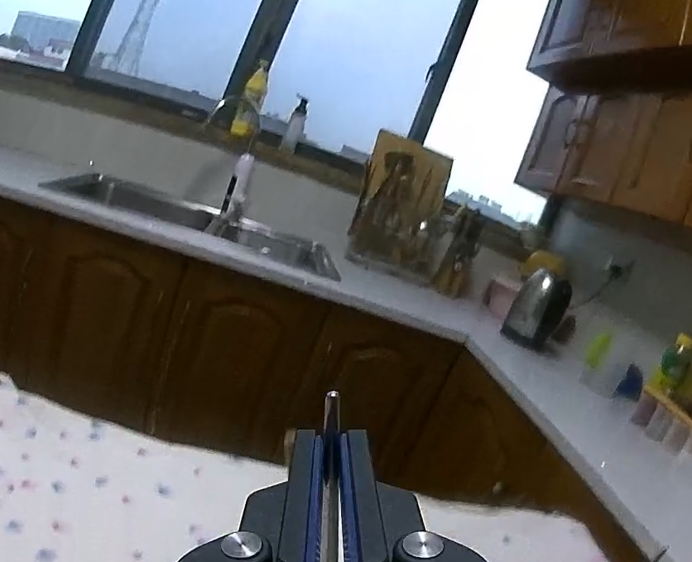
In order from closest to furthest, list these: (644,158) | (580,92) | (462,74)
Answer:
(644,158), (580,92), (462,74)

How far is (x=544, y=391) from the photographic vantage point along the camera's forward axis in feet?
3.345

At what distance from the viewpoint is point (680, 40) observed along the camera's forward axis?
954mm

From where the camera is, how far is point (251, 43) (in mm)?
1687

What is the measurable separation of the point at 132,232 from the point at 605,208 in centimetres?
131.5

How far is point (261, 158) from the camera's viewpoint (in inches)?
64.21

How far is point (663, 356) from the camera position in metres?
1.202

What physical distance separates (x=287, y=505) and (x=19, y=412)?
1.358 feet

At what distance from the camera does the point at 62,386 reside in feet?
3.693

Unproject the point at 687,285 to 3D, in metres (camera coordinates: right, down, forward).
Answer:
(1.001, -0.004, 1.256)

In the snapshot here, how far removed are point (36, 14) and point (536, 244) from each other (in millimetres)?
2178

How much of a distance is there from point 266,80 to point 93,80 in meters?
0.615

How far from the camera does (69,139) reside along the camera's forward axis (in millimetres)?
1507

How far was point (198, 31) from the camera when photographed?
1654mm

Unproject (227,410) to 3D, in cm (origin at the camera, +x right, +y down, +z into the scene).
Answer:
(-29.6, 32.2, 122.0)

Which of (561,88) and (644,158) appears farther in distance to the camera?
(561,88)

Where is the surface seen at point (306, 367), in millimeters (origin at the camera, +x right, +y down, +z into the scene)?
(-95, 211, 1228)

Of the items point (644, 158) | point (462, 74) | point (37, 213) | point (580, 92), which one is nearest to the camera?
point (37, 213)

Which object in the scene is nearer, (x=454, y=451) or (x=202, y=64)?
(x=454, y=451)

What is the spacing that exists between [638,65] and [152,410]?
162.0 centimetres

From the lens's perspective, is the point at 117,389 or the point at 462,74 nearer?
the point at 117,389

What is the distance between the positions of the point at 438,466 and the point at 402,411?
0.181m

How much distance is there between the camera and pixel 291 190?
5.475 feet
